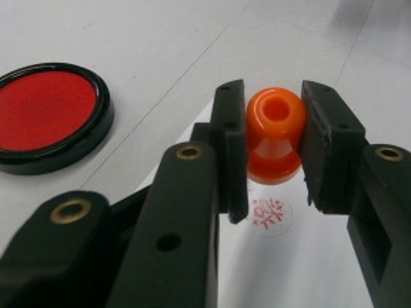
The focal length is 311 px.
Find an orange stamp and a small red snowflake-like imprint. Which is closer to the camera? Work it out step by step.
Orange stamp: pixel (274, 137), depth ≈ 9.7 cm
Small red snowflake-like imprint: pixel (269, 214), depth ≈ 15.0 cm
Depths: 9.7 < 15.0
Closer to the camera: orange stamp
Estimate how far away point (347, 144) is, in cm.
7.9
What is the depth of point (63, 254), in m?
0.047
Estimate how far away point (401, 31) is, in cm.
25.2
